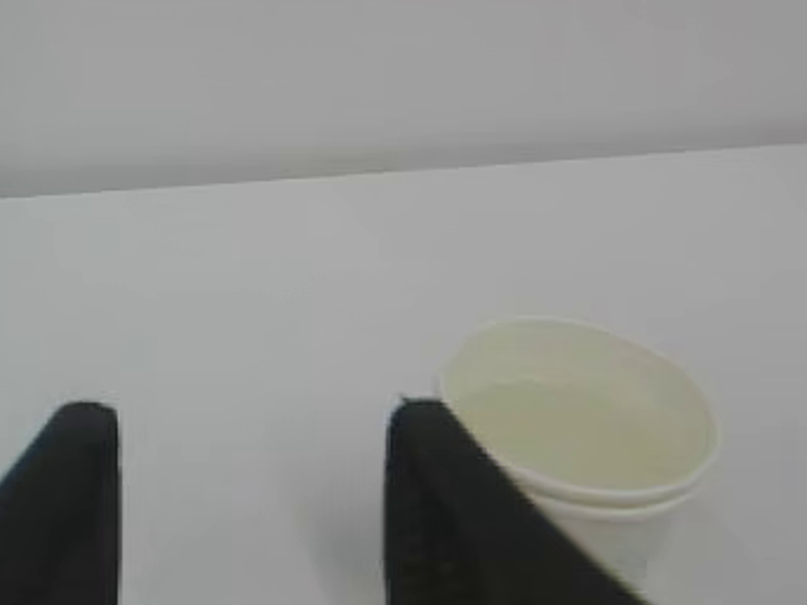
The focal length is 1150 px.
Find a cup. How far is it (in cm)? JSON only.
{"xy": [584, 436], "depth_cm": 31.5}
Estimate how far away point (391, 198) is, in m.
0.573
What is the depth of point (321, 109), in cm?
58.2
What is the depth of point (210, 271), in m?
0.499
